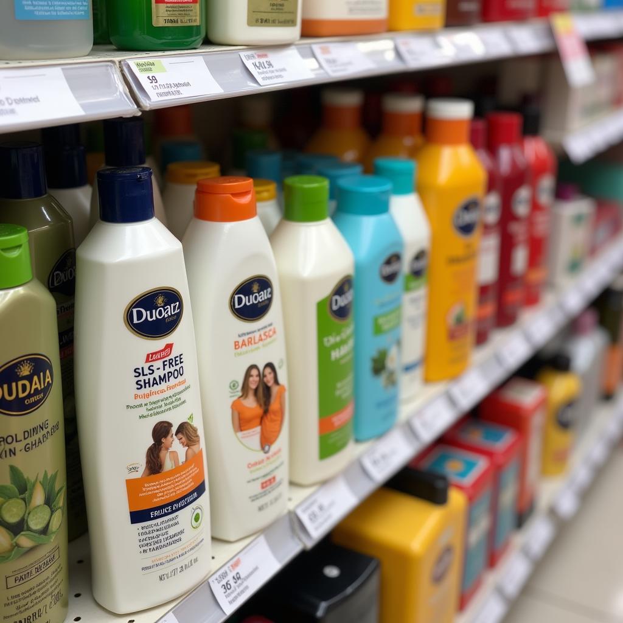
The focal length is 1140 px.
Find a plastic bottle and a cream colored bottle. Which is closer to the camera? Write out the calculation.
Plastic bottle: at (128, 413), depth: about 61.2 cm
Cream colored bottle: at (315, 330), depth: about 73.1 cm
Comparison: 61.2 < 73.1
Closer to the camera: plastic bottle
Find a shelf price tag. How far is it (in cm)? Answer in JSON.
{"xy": [174, 77], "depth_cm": 60.5}
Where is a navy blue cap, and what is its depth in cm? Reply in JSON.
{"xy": [126, 194], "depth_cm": 59.6}
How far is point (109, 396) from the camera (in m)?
0.61
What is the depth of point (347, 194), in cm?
78.2
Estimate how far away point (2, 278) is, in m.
0.56
